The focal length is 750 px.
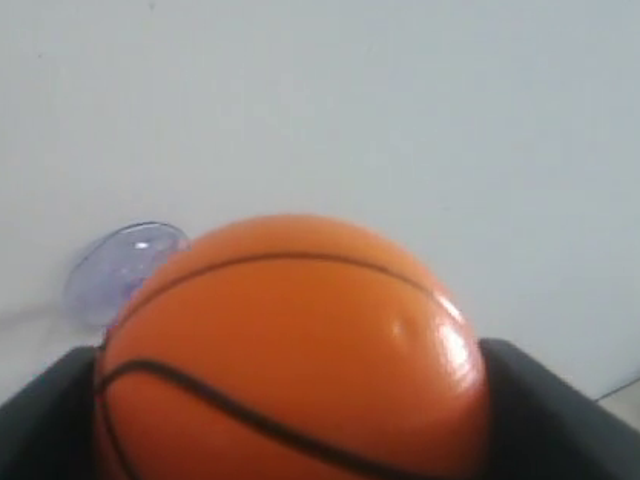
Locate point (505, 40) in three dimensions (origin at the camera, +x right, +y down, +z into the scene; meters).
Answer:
(0.058, -0.063, 0.242)

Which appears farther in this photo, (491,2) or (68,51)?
(491,2)

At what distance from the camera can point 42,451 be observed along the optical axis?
0.09 meters

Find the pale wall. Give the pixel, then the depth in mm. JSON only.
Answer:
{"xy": [412, 80], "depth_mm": 226}

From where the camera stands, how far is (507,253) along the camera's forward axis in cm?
35.0

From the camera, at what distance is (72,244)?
0.19 meters

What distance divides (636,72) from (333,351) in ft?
0.85

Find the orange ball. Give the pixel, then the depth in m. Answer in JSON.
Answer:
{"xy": [290, 417], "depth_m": 0.095}

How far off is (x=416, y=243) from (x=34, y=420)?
21.7 centimetres

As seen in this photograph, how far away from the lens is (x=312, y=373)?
3.80 inches

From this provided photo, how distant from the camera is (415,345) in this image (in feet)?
0.34

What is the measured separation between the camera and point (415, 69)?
224 mm

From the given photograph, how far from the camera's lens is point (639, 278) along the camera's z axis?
0.50 m

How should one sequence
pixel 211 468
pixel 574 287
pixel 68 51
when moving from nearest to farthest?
pixel 211 468 < pixel 68 51 < pixel 574 287

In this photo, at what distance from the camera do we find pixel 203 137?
19.0 cm

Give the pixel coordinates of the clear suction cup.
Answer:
[122, 273]

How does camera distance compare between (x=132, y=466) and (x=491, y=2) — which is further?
(x=491, y=2)

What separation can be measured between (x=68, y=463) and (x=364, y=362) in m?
0.04

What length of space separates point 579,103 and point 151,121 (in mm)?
186

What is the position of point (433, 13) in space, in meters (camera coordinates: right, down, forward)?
(0.032, -0.064, 0.213)
